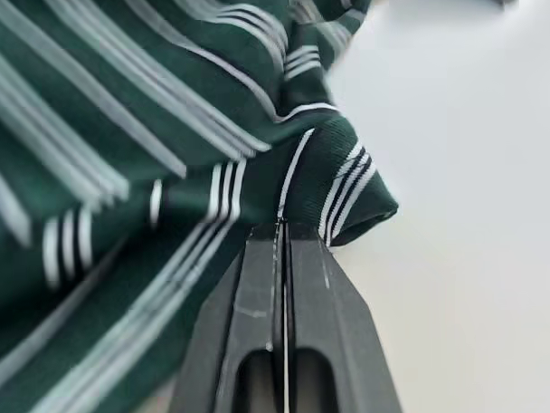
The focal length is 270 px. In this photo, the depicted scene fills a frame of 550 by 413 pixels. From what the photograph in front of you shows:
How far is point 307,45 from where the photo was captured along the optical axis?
0.414 ft

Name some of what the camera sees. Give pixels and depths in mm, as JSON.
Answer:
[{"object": "sleeve cuff", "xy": [332, 176], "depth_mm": 99}]

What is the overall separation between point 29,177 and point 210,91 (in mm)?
68

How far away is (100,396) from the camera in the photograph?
91 mm

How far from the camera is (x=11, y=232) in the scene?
87 mm

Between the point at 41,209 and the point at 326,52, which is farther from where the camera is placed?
the point at 326,52

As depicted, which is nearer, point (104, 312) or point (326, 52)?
point (104, 312)

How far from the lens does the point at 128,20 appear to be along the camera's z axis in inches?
4.37

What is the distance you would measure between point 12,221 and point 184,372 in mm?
82

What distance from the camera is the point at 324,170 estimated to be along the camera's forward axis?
0.100 m

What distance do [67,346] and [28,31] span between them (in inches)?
4.54

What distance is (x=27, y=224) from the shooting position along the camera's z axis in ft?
0.291

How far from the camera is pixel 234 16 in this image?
11.8 cm

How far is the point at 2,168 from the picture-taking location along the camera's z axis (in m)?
0.093

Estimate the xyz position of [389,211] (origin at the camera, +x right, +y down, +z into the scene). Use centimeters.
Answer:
(4.1, 0.2, 9.7)

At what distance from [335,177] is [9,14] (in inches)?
5.36

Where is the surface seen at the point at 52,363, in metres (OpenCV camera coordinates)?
(-0.076, 0.054, 0.091)
